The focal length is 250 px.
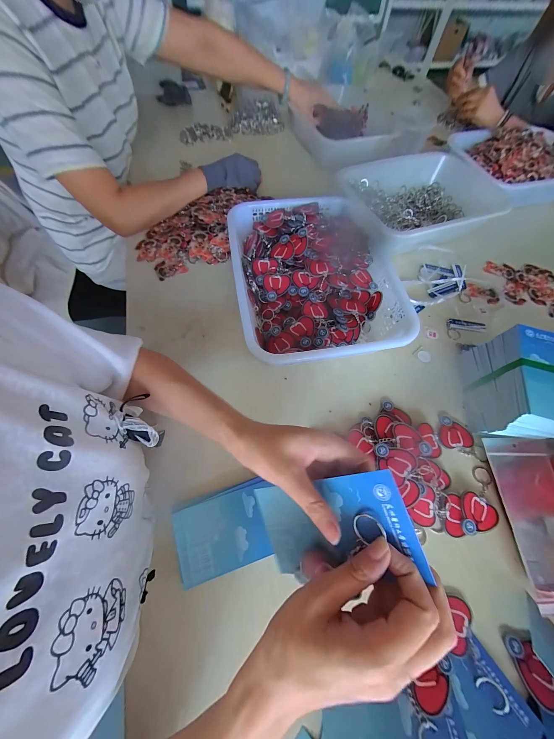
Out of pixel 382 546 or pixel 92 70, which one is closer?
pixel 382 546

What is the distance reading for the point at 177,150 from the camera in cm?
80.4

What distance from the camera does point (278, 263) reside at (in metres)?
0.47

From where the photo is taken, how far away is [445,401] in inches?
16.05

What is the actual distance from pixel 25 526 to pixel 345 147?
0.92 meters

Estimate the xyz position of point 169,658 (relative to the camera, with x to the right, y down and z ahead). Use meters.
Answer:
(-0.125, 0.337, 0.289)

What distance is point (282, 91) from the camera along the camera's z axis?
27.56 inches

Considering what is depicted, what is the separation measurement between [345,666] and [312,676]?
0.93 inches

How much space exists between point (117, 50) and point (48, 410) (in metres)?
0.91

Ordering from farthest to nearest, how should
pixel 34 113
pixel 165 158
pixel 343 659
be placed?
1. pixel 165 158
2. pixel 34 113
3. pixel 343 659

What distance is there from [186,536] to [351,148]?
92.4cm

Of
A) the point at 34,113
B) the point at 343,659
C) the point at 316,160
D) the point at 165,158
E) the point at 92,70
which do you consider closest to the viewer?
the point at 343,659

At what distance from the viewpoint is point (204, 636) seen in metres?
0.30

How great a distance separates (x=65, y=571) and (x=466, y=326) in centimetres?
64.0

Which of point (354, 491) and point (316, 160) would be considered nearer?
point (354, 491)

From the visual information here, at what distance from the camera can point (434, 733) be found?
23.4 cm

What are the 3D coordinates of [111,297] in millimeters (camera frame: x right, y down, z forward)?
(-535, -232, 801)

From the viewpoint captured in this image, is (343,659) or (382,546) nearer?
(343,659)

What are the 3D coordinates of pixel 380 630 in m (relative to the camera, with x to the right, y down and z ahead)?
(0.062, 0.157, 0.148)

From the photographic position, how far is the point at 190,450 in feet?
1.12

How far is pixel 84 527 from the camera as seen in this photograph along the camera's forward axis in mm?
194

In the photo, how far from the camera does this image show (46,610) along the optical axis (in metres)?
0.16

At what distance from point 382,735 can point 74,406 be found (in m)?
0.42
